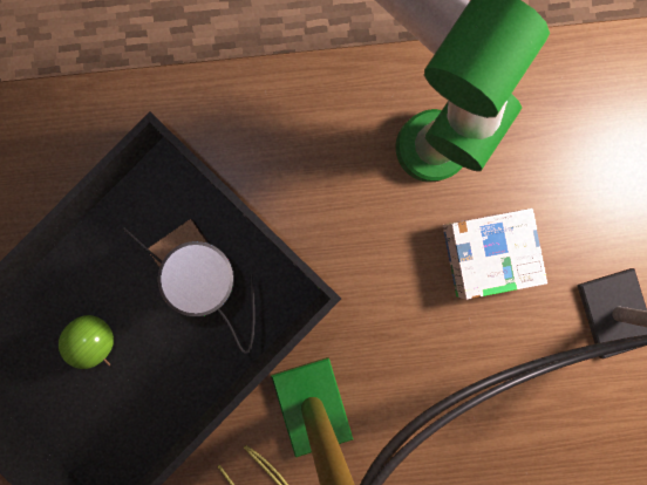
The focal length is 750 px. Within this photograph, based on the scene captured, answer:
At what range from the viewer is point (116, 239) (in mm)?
934

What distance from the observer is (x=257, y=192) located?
0.953 metres

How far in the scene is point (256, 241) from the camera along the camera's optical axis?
0.949 meters

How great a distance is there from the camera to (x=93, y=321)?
34.83 inches

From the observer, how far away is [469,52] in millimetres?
568

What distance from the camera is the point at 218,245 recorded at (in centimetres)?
94.5

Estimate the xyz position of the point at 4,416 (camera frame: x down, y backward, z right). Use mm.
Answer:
(214, -903, -392)

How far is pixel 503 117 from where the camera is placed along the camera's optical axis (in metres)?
0.749

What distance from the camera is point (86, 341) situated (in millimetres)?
868

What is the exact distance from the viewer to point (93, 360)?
2.879 ft

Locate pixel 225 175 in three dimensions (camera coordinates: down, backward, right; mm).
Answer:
(-86, -949, -125)

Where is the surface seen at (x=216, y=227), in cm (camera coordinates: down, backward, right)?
(-1.9, -94.5, -13.7)

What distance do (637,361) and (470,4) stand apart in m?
0.601

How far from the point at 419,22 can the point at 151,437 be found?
1.975 ft

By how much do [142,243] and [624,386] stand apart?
2.119 ft
